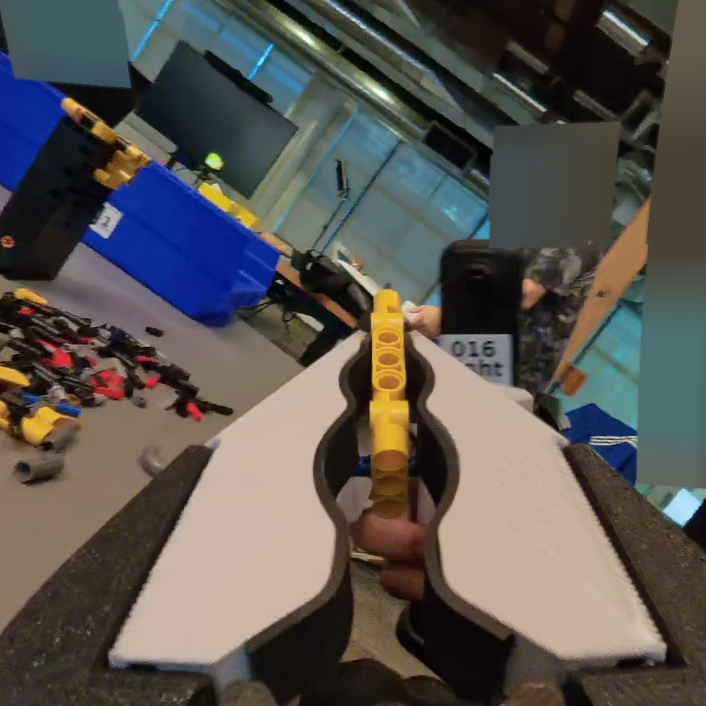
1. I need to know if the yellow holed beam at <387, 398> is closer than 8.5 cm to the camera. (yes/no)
no
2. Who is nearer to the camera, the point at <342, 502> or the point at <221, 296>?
the point at <342, 502>
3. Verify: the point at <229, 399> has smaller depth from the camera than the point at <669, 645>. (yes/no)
no
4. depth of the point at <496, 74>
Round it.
roughly 452 cm
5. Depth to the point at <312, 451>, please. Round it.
roughly 9 cm
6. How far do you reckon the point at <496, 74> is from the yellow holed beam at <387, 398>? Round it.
roughly 504 cm
